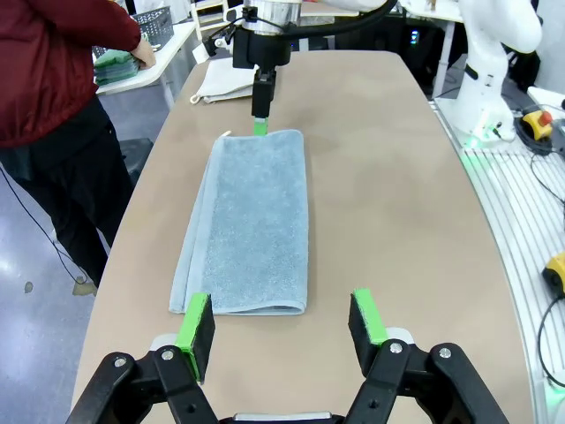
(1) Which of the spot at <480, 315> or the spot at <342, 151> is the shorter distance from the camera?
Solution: spot at <480, 315>
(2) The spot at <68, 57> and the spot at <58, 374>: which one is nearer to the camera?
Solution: spot at <68, 57>
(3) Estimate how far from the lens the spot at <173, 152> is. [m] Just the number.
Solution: 0.596
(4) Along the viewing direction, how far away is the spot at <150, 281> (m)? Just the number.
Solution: 0.421
